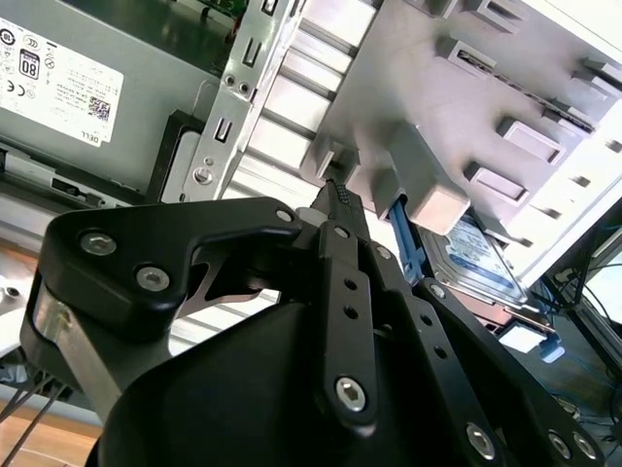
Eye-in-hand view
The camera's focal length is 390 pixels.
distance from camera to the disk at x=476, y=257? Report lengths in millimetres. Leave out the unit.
298
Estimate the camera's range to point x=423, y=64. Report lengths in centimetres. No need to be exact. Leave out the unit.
32
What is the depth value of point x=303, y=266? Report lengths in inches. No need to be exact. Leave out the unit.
4
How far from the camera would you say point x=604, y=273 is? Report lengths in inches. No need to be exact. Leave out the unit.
49
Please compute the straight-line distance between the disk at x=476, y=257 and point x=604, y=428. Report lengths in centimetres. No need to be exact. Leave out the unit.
229
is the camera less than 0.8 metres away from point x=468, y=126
Yes.
